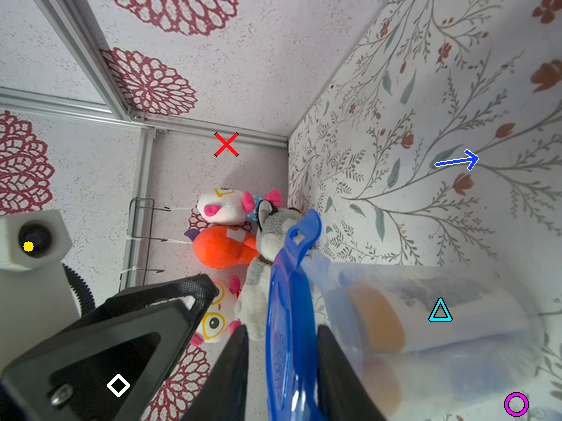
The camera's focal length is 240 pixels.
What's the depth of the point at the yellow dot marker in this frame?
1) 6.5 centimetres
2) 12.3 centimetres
2
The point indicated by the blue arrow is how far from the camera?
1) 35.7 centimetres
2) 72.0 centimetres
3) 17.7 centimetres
3
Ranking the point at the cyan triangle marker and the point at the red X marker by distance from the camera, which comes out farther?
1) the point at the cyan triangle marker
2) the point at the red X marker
2
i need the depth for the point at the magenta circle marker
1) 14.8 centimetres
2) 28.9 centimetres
1
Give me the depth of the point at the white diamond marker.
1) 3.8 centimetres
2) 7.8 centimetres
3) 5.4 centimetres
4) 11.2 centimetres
4
